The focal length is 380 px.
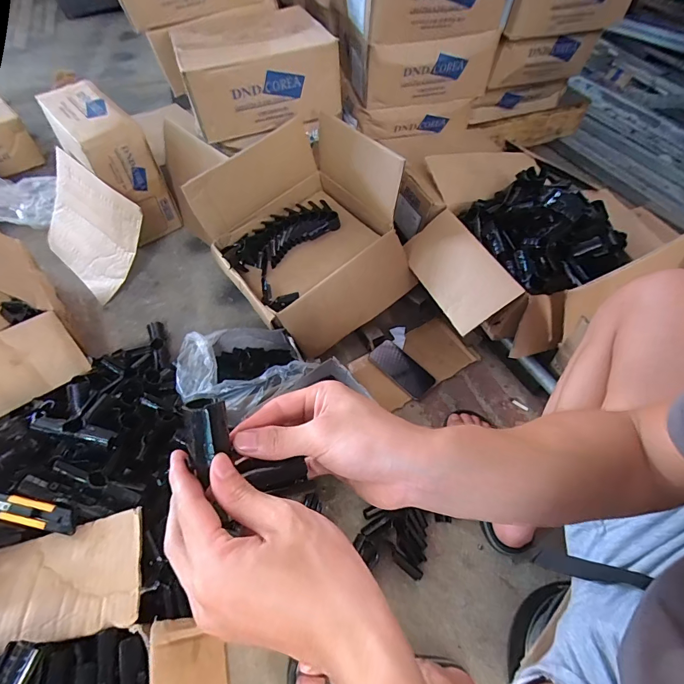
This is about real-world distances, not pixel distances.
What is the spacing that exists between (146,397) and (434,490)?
55.3cm

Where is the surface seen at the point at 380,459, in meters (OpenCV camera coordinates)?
(0.025, 0.076, 0.245)

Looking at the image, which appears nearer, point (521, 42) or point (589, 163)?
point (521, 42)

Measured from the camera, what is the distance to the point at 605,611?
15.21 inches

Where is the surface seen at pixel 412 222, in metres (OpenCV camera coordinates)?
(0.165, -0.280, 0.889)

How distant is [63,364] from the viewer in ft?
2.39

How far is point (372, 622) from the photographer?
0.19 meters

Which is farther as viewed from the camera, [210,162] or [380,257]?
[210,162]

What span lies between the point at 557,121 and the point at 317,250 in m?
0.90

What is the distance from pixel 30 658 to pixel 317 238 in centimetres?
79.6

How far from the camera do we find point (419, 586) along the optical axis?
601 mm

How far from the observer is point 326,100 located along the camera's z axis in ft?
2.87

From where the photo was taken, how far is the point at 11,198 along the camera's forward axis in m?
1.06

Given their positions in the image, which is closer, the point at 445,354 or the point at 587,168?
the point at 445,354

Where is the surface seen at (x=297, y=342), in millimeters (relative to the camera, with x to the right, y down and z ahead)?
(-92, 1, 786)

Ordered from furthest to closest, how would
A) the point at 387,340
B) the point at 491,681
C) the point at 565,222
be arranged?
1. the point at 387,340
2. the point at 565,222
3. the point at 491,681

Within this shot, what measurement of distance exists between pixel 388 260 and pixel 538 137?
81.2cm

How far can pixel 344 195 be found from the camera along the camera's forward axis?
0.90m

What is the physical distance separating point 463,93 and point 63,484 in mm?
1144

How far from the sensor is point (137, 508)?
53.8 centimetres

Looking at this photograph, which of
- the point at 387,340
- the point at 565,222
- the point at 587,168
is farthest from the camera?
the point at 587,168

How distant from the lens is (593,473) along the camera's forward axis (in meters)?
0.30

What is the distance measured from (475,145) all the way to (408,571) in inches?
42.75
